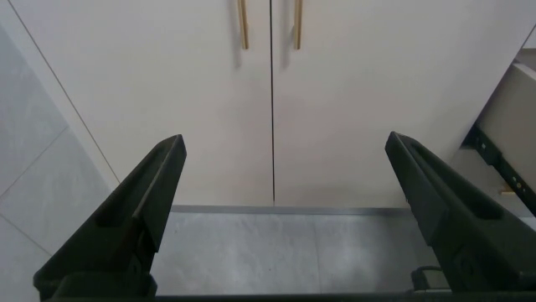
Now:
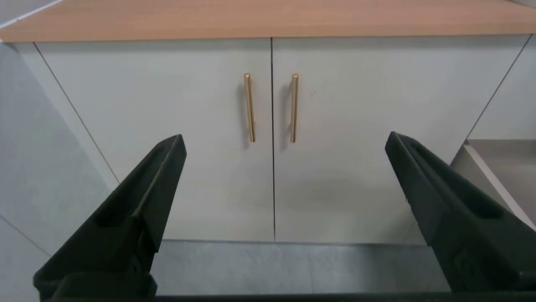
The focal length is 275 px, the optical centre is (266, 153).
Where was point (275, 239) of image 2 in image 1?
[274, 204]
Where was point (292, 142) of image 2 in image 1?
[296, 49]
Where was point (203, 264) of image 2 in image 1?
[191, 236]
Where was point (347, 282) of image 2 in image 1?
[358, 254]
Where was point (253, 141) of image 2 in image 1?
[246, 48]
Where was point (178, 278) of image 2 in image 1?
[162, 251]
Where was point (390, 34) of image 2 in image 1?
out of view
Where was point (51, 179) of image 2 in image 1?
out of view
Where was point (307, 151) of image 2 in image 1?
[315, 70]
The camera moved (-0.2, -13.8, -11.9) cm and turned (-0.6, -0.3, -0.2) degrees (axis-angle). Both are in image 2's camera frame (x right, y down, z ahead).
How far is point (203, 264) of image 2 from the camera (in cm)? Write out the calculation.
In image 1: (191, 236)
Lens distortion: small
Without the rotation = (191, 236) rotated by (0.6, 0.3, 0.2) degrees = (192, 232)
Disparity in y = 232 - 264 = -32 px
Pixels from centre = 232 - 153 = 79 px
Depth = (focal length * move down - pixels from centre * move ahead) / disparity = (275 * (-13.8) - 79 * (-11.9)) / (-32) = (-3795 - (-940.1)) / (-32) = -2854.9 / (-32) = 89.2 cm
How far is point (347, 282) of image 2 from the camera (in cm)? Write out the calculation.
In image 1: (358, 254)
Lens distortion: small
Without the rotation = (358, 254) rotated by (0.6, 0.3, 0.2) degrees = (359, 251)
Disparity in y = 251 - 282 = -31 px
Pixels from centre = 251 - 153 = 98 px
Depth = (focal length * move down - pixels from centre * move ahead) / disparity = (275 * (-13.8) - 98 * (-11.9)) / (-31) = (-3795 - (-1166.2)) / (-31) = -2628.8 / (-31) = 84.8 cm
